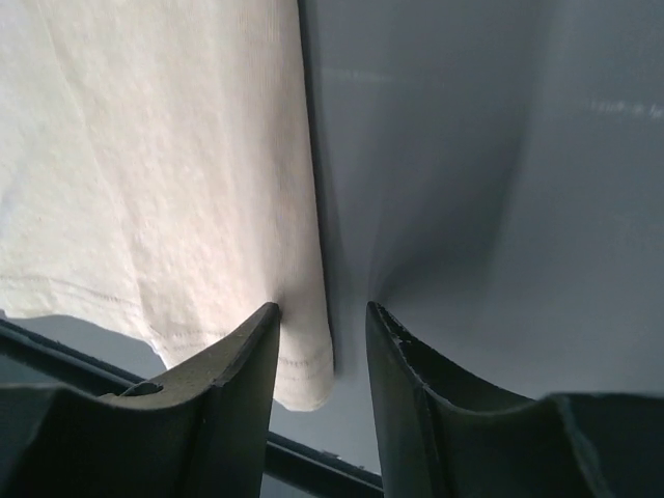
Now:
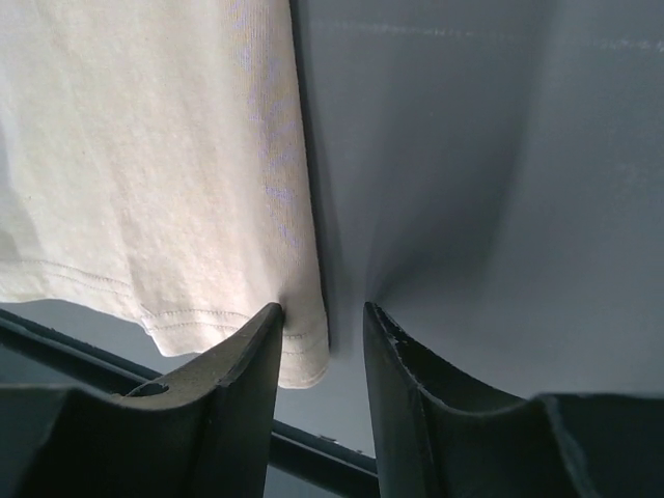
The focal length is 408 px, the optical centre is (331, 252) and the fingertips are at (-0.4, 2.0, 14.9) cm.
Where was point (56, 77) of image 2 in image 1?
[70, 109]
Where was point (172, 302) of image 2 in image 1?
[181, 324]
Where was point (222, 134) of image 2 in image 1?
[234, 170]
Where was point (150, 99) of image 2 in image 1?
[164, 133]
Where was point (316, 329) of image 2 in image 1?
[322, 356]
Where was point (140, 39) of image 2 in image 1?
[155, 79]
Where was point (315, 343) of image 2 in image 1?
[321, 369]
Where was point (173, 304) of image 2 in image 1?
[182, 326]
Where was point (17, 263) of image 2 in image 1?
[25, 280]
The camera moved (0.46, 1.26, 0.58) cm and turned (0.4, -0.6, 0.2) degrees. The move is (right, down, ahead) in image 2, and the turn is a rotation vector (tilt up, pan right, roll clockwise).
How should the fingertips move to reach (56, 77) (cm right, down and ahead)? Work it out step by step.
Same point in image 1: (70, 109)
Lens distortion: small
Without the rotation = (70, 109) rotated by (-0.4, 0.6, -0.2) degrees = (76, 114)
Parallax in y = 114 - 77 = 37 px
Pixels from centre = 114 - 252 = -138 px
Depth = (focal length · move down - pixels from centre · move ahead) / parallax = (408 · 1.26 - (-138) · 0.58) / 37 = (514.08 - (-80.04)) / 37 = 594.12 / 37 = 16.1 cm
Right of the camera ≈ -11.0 cm
Down from the camera ≈ -7.0 cm
From the fingertips = (right, down, depth) - fingertips = (-11.0, -7.0, 16.1) - (-0.4, 2.0, 14.9) = (-10.6, -9.0, 1.2) cm
Between the fingers? no
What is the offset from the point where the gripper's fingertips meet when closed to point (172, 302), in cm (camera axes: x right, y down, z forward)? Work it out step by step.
Same point in image 1: (181, 324)
Lens distortion: small
Without the rotation = (181, 324) rotated by (-0.4, 0.6, -0.2) degrees = (186, 327)
Parallax in y = 327 - 302 = 25 px
Pixels from centre = 327 - 252 = 75 px
Depth = (focal length · move down - pixels from centre · move ahead) / parallax = (408 · 1.26 - 75 · 0.58) / 25 = (514.08 - 43.5) / 25 = 470.58 / 25 = 18.8 cm
Right of the camera = (x - centre x) · depth / focal length = (172 - 331) · 18.8 / 408 = -7.3 cm
Down from the camera = (y - centre y) · depth / focal length = (302 - 252) · 18.8 / 408 = 2.3 cm
From the fingertips = (right, down, depth) - fingertips = (-7.3, 2.3, 18.8) - (-0.4, 2.0, 14.9) = (-6.9, 0.3, 3.9) cm
Between the fingers? no
